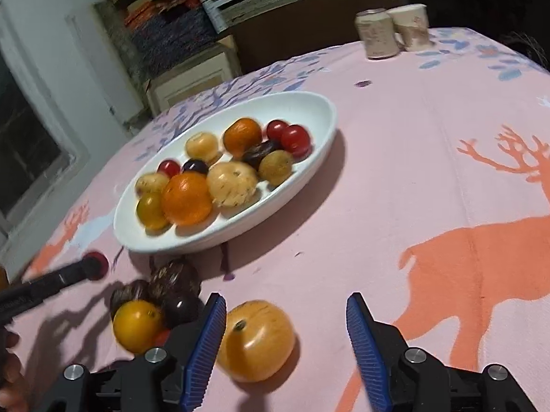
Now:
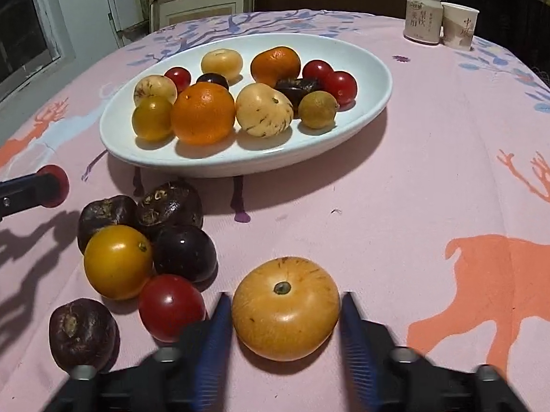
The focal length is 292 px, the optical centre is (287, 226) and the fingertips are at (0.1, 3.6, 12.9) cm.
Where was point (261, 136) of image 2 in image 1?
[235, 205]
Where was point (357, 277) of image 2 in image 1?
[317, 306]
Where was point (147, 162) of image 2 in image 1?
[155, 249]
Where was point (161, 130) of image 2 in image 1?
[161, 220]
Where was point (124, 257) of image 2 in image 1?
[139, 322]
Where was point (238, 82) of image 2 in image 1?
[217, 160]
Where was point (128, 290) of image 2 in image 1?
[147, 346]
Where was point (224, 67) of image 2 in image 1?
[203, 150]
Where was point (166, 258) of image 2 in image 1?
[169, 319]
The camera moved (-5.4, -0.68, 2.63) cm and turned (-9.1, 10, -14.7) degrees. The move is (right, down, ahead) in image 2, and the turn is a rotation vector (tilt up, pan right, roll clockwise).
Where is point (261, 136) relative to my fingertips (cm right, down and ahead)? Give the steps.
Match in image 1: (235, 205)
Lens distortion: small
With the camera's turn undone = (235, 205) rotated by (9.1, -10, 14.7) degrees = (192, 135)
Parallax in x = 192 - 261 = -69 px
Pixels from centre = 192 - 287 = -95 px
Depth = (focal length * move right - pixels from centre * move ahead) / parallax = (292 * (-5.4) - (-95) * 2.63) / (-69) = (-1576.8 - (-249.85)) / (-69) = -1326.95 / (-69) = 19.2 cm
Right of the camera ~ -1.8 cm
Down from the camera ~ -6.2 cm
Offset = (right, down, depth) - fingertips = (-1.8, -6.2, 19.2) - (0.1, 3.6, 12.9) = (-1.9, -9.8, 6.3) cm
Between the fingers? no
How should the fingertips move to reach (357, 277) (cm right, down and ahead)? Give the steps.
Match in image 1: (317, 306)
Lens distortion: small
With the camera's turn undone = (317, 306) rotated by (9.1, -10, 14.7) degrees = (251, 257)
Parallax in x = 251 - 357 = -106 px
Pixels from centre = 251 - 287 = -36 px
Depth = (focal length * move right - pixels from centre * move ahead) / parallax = (292 * (-5.4) - (-36) * 2.63) / (-106) = (-1576.8 - (-94.68)) / (-106) = -1482.12 / (-106) = 14.0 cm
Right of the camera ~ 3.5 cm
Down from the camera ~ 2.6 cm
Offset = (right, down, depth) - fingertips = (3.5, 2.6, 14.0) - (0.1, 3.6, 12.9) = (3.4, -1.0, 1.1) cm
Between the fingers? maybe
